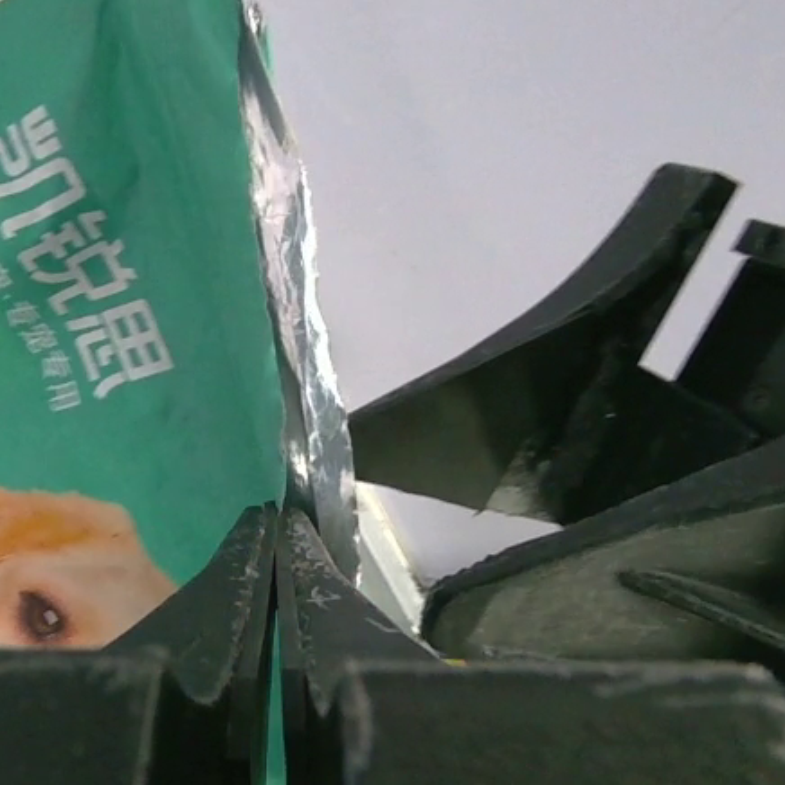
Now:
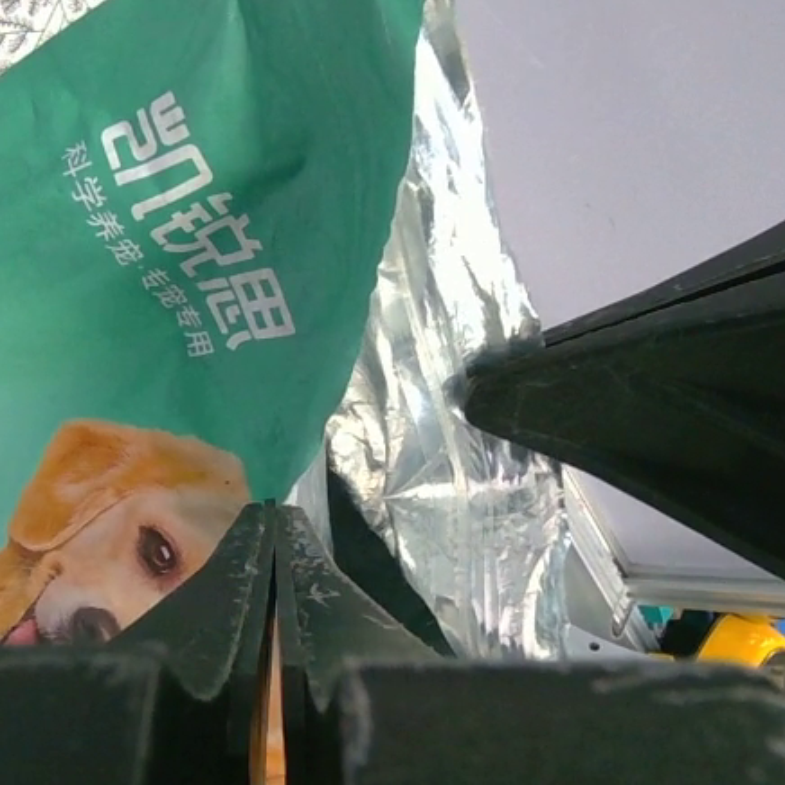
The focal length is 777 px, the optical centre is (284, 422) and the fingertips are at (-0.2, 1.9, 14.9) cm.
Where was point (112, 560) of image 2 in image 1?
out of view
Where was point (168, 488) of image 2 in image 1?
[51, 551]
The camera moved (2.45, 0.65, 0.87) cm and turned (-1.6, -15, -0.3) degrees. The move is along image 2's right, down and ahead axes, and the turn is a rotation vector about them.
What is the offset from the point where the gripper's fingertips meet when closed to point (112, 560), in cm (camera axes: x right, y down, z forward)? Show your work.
In image 1: out of view, so can't triangulate
Depth by eye ≈ 18.3 cm
Right of the camera = (x - centre x) × depth / focal length = (112 - 284) × 18.3 / 777 = -4.1 cm
Down from the camera = (y - centre y) × depth / focal length = (560 - 422) × 18.3 / 777 = 3.3 cm
From the fingertips = (right, down, depth) - fingertips = (-4.1, 3.3, 18.3) - (-0.2, 1.9, 14.9) = (-3.9, 1.4, 3.4) cm
Would closing now pinch that exact spot? no
